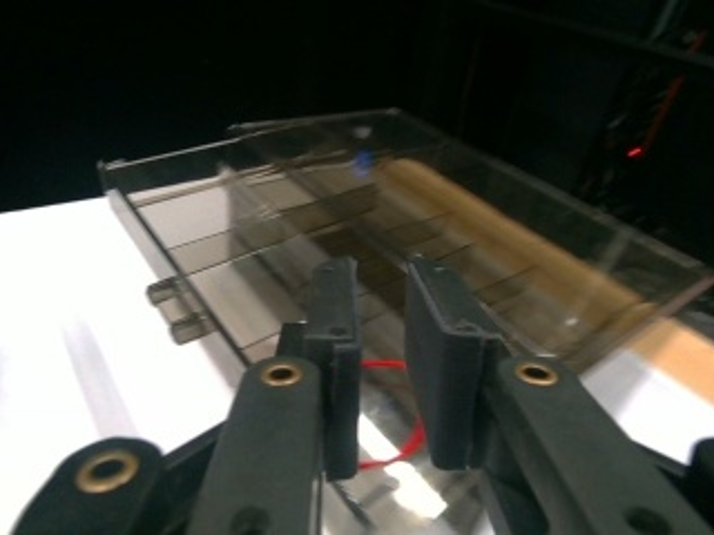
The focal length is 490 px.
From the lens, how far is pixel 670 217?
1652mm

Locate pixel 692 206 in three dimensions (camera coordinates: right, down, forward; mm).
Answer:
(1073, -197, 1578)

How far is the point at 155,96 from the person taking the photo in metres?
0.92

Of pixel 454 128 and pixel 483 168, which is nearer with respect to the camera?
pixel 483 168

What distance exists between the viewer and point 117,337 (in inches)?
10.98

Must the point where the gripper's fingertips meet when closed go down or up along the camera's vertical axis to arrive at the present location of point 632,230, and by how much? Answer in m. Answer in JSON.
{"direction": "up", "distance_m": 0.025}

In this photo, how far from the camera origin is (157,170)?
26.1cm

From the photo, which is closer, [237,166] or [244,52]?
[237,166]

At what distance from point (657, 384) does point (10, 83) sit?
0.93m

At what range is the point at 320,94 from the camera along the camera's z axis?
47.52 inches

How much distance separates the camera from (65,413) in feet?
0.77

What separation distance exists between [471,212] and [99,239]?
268 mm

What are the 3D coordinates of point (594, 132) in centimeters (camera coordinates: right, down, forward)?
(64.6, -36.8, 133.6)

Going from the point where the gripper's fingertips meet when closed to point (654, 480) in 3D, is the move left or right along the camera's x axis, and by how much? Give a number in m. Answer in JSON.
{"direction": "right", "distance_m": 0.026}

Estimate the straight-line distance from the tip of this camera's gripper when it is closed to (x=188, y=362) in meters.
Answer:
0.19

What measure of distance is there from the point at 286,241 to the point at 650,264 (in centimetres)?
18.2

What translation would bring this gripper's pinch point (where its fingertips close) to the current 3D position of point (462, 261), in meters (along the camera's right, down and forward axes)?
(0.059, -0.010, 0.186)

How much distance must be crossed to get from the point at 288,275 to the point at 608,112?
1350mm

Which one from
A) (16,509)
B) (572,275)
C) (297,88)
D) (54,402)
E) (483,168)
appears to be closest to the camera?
(16,509)

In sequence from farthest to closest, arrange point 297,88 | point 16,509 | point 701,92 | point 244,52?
point 701,92 → point 297,88 → point 244,52 → point 16,509

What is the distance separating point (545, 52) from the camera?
131.1 cm

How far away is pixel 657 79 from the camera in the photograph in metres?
1.59

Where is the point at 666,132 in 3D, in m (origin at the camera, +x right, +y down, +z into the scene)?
(1.014, -0.444, 1.618)

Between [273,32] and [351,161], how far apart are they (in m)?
0.85

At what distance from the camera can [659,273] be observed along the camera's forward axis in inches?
9.24

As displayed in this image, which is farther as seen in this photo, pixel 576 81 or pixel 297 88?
pixel 576 81

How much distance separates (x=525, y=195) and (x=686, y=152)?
1633mm
